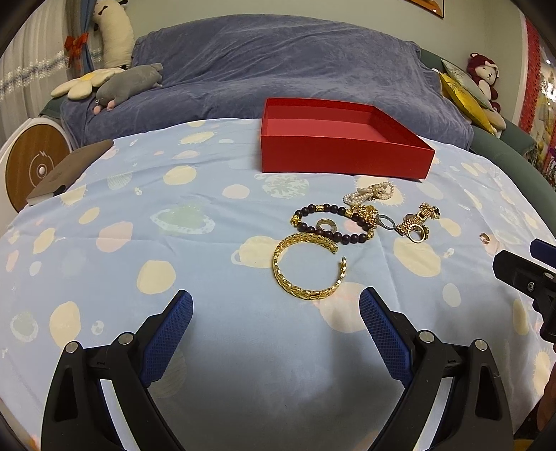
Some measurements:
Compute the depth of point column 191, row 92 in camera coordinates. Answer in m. 0.787 metres.
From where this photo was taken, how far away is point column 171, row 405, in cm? 8.7 centimetres.
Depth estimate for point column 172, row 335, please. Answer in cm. 8.6 centimetres.
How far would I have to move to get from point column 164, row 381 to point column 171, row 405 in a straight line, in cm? 1.7 centimetres.
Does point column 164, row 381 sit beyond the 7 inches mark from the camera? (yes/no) No.
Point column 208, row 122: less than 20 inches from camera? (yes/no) Yes.
